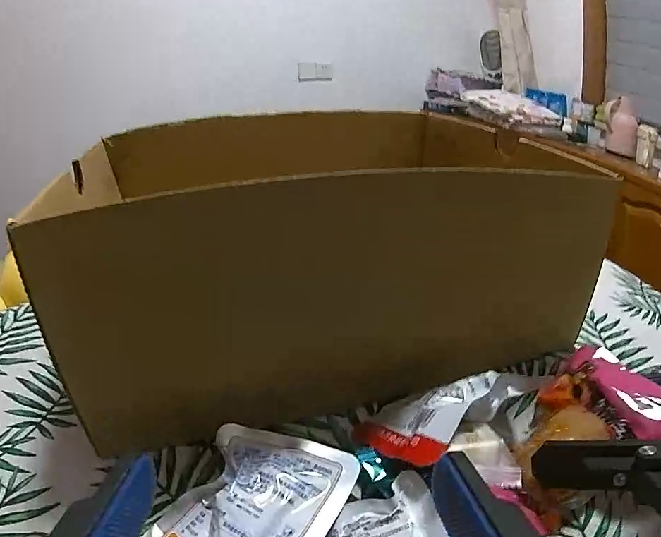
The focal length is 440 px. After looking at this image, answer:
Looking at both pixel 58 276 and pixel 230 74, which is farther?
pixel 230 74

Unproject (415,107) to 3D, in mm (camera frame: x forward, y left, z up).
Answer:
(2200, -459, 875)

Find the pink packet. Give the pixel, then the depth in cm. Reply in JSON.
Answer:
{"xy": [624, 403], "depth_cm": 16.1}

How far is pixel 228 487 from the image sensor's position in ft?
0.490

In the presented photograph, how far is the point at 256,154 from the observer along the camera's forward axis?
368 millimetres

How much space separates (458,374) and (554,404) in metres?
0.061

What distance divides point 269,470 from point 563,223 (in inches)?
7.45

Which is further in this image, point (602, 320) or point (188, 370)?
point (602, 320)

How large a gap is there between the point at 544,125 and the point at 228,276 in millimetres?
1828

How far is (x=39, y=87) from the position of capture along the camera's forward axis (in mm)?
1425

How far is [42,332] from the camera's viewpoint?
0.138 meters

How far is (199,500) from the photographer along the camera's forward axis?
0.155m

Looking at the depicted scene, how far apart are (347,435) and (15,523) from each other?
17.0 centimetres

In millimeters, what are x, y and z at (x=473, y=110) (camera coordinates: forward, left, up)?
(1804, -647, 731)

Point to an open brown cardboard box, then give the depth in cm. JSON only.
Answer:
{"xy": [307, 283], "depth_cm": 16.9}

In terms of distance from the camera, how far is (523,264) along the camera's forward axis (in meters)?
0.209

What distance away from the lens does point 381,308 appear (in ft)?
0.619

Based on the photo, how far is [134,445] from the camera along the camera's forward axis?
0.178 m

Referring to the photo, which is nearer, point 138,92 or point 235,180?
point 235,180
